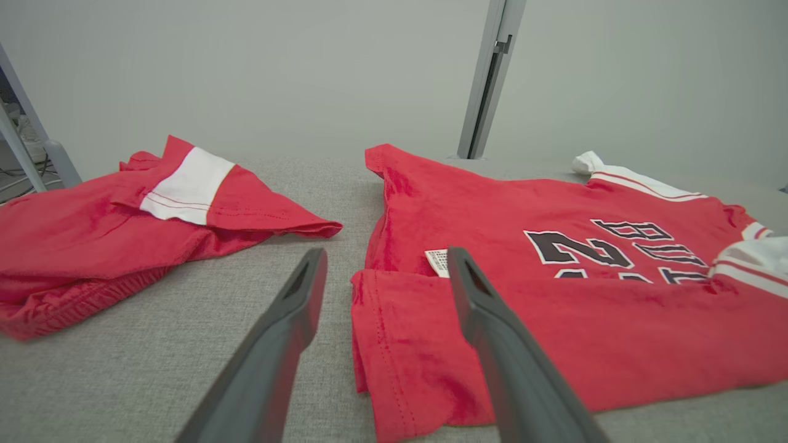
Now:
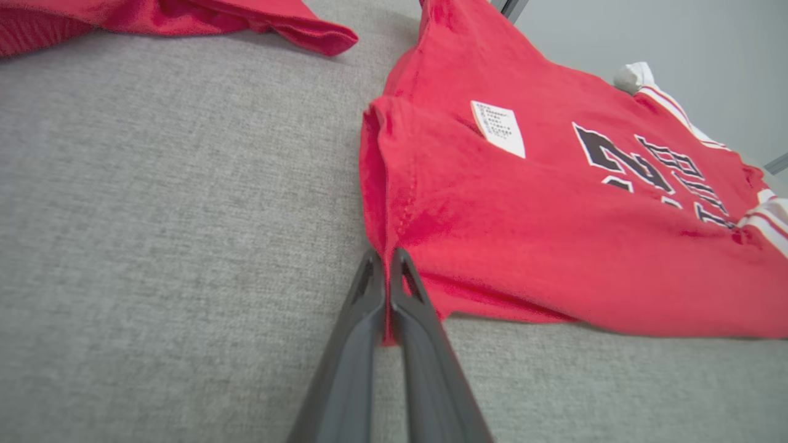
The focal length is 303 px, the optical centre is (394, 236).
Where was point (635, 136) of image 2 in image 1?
[592, 221]
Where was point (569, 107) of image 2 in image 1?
[521, 217]
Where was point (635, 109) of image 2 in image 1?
[591, 194]
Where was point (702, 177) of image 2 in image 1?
[670, 237]
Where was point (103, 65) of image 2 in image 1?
[188, 285]
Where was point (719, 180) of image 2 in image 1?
[694, 232]
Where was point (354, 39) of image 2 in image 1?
[340, 227]
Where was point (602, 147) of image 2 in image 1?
[555, 244]
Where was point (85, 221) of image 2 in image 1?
[184, 394]
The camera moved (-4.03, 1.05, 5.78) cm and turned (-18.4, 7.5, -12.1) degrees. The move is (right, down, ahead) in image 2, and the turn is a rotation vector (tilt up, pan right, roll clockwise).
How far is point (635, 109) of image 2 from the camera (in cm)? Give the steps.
Same point in image 1: (591, 194)
Lens distortion: too large to triangulate
Depth by eye ≈ 28.2 cm
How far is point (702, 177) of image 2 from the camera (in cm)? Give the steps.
Same point in image 1: (670, 237)
Lens distortion: too large to triangulate
Depth by eye ≈ 25.3 cm
